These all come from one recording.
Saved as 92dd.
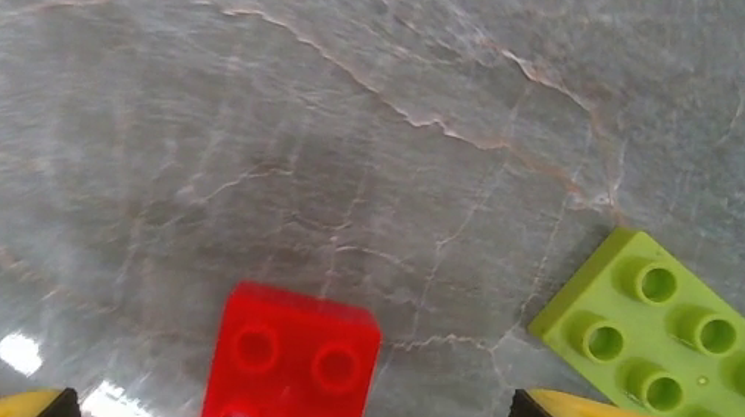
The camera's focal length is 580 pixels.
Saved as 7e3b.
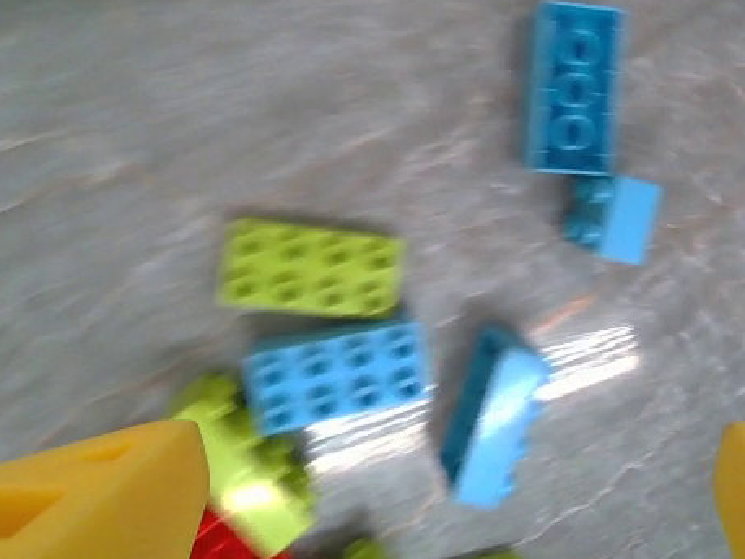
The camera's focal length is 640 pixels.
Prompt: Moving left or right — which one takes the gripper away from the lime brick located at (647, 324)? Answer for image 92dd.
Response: left

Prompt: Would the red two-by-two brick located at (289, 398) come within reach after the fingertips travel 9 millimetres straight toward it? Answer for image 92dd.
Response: No

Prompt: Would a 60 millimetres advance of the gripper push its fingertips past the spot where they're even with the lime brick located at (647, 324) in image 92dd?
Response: Yes

